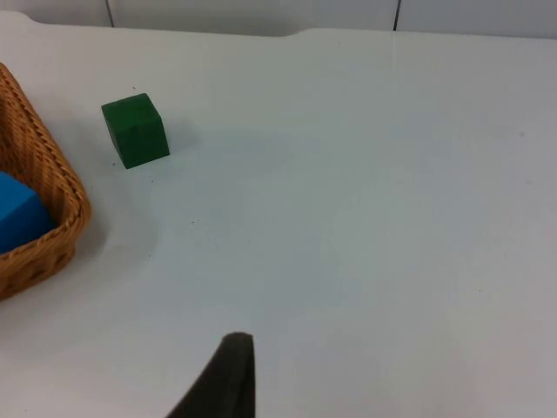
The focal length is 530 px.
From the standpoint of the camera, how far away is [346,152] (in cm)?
57.5

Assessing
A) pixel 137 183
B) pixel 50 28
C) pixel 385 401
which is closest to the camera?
pixel 385 401

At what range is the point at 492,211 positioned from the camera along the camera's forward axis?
52.0 cm

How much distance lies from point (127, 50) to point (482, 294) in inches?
20.70

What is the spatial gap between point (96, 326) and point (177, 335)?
6.8 cm

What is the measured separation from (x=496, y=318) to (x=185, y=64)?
1.549ft

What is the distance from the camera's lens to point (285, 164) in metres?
0.563

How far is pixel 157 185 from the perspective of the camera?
0.541 m

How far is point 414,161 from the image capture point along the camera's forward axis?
565mm

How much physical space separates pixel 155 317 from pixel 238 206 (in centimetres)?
13.9

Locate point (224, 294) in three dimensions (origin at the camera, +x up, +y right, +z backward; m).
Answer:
(-0.061, -0.046, -0.457)

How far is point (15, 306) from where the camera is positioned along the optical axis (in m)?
0.450

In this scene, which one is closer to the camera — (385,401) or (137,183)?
(385,401)

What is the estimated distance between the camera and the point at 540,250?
0.489 metres

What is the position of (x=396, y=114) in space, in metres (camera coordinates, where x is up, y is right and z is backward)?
(0.127, 0.138, -0.616)

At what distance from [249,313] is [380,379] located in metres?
0.117

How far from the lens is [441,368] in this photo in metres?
0.414

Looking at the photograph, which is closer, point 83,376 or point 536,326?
point 83,376

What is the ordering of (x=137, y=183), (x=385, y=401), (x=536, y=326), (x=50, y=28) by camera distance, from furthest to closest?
(x=50, y=28), (x=137, y=183), (x=536, y=326), (x=385, y=401)

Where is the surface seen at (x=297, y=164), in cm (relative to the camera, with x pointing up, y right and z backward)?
(6.3, 2.1, -56.3)

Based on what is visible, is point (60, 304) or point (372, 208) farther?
point (372, 208)

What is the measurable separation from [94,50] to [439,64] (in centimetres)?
44.6

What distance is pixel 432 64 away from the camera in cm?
68.1
